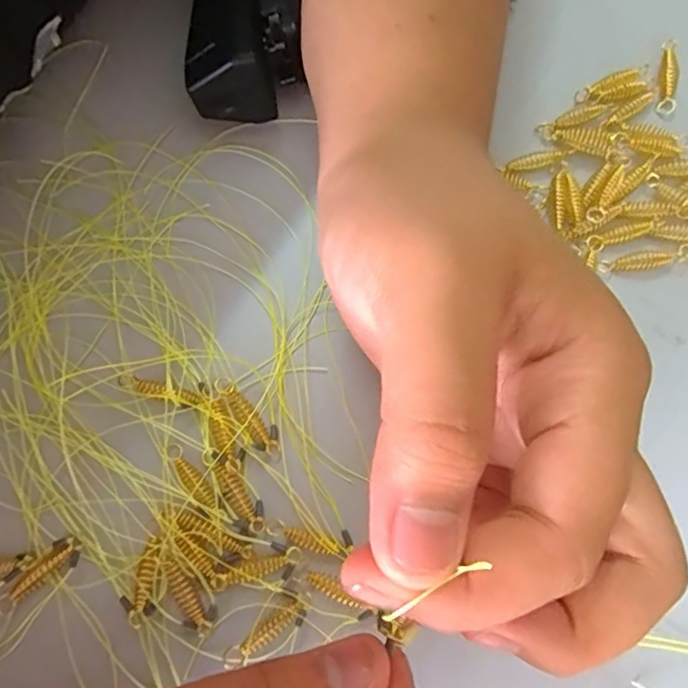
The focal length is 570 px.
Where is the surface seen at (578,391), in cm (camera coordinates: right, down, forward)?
(4.8, 1.0, 11.6)

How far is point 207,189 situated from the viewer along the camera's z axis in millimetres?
225

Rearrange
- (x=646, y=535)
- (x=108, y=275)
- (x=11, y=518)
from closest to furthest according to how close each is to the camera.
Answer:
(x=646, y=535), (x=11, y=518), (x=108, y=275)

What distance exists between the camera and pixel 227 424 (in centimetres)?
19.8

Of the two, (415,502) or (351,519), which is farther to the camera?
(351,519)

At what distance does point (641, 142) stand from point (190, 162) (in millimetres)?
179

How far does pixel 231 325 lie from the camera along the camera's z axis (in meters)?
0.213

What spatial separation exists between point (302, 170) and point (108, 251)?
0.266 ft

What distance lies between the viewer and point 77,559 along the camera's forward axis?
0.189m

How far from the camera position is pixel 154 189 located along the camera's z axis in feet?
0.736

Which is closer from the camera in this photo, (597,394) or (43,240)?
(597,394)

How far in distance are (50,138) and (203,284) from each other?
0.088 meters

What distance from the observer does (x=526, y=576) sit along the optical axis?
0.102 meters

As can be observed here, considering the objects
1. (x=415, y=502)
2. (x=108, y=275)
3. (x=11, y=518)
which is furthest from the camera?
(x=108, y=275)

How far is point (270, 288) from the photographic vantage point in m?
0.216

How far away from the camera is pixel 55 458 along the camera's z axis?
0.199 metres

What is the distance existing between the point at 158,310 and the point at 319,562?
0.107 meters

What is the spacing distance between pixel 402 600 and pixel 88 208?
189mm

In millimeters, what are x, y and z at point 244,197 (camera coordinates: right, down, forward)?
(-39, -58, 225)

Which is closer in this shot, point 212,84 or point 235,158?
point 212,84

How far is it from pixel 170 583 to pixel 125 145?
0.165 meters

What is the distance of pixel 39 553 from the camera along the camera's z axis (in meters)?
0.190

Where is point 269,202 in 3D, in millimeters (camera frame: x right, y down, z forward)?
(-29, -56, 225)
